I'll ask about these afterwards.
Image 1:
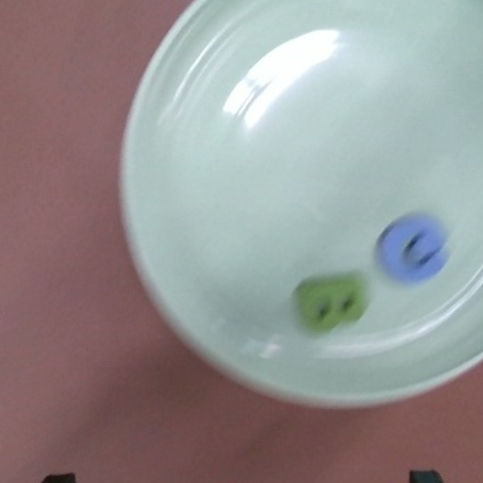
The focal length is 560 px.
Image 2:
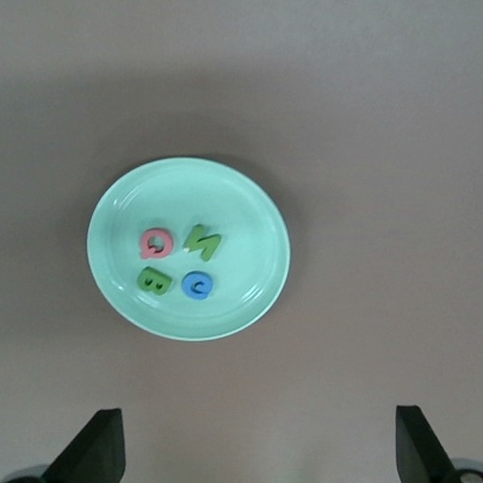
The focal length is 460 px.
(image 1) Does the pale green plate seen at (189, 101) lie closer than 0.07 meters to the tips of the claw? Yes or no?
No

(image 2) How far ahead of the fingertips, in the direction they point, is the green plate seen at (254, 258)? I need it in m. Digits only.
0.325

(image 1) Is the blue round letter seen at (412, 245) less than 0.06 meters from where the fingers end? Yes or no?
No

